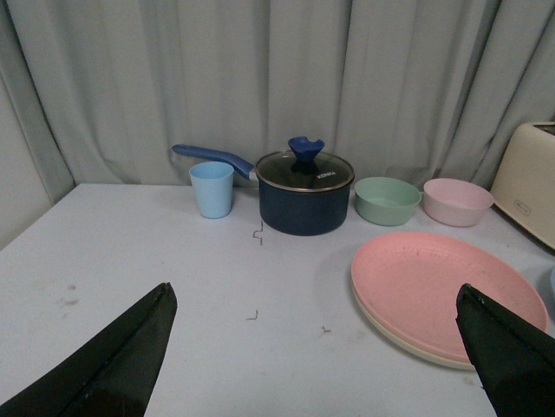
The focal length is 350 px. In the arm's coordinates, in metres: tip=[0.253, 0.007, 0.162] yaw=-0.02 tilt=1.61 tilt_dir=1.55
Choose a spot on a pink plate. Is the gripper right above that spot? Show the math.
Pink plate: pixel (441, 287)
Where the gripper would land: below the picture
Offset right in the picture ≈ 0.225 m
Offset up in the picture ≈ 0.288 m
Picture right, in the arm's axes = (cos(yaw), sin(yaw)) = (cos(-0.02), sin(-0.02)) = (1.000, -0.020)
Picture up, in the arm's axes = (-sin(yaw), cos(yaw)) = (0.020, 1.000)
Move = offset right · picture right + offset up · picture up = 0.225 · (1.000, -0.020) + 0.288 · (0.020, 1.000) = (0.231, 0.283) m
Target = tip + move = (0.253, 0.007) + (0.231, 0.283) = (0.484, 0.290) m
Distance to move = √(0.231² + 0.283²) = 0.365 m
Lined up (within 0.02 m)? 0.365 ≥ 0.02, so no
